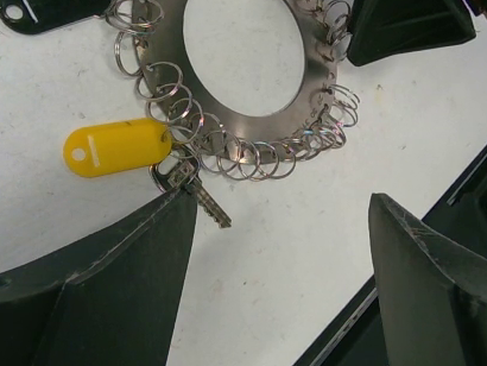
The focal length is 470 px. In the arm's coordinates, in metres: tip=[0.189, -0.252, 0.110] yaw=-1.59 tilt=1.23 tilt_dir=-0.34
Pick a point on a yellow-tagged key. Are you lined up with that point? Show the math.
Yellow-tagged key: at (122, 146)
Going straight down, the gripper lands at: (150, 215)
Error right in the image: about -0.021 m
Error up in the image: about 0.029 m
Image right, in the arm's axes = (cos(yaw), sin(yaw)) = (cos(-1.59), sin(-1.59)) = (-0.019, -1.000)
Image up, in the arm's axes = (-sin(yaw), cos(yaw)) = (1.000, -0.019)
Move = error right * image right + error up * image up = -0.021 * (-0.019, -1.000) + 0.029 * (1.000, -0.019) = (0.029, 0.020) m
New position = tip + move = (0.189, -0.252) + (0.029, 0.020) = (0.218, -0.232) m
Length of the move = sqrt(0.029^2 + 0.020^2) = 0.035 m
Lined up (within 0.02 m)? 0.035 >= 0.02, so no
